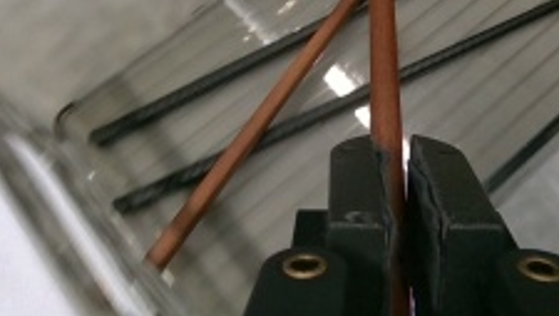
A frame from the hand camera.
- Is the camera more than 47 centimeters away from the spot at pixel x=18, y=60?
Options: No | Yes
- No
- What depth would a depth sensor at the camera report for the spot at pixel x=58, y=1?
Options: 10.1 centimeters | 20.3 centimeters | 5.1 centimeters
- 20.3 centimeters
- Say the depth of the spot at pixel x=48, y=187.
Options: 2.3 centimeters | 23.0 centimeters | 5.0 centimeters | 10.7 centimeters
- 23.0 centimeters
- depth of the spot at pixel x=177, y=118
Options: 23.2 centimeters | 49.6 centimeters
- 23.2 centimeters
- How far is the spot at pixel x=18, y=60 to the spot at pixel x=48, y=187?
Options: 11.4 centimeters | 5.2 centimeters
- 5.2 centimeters
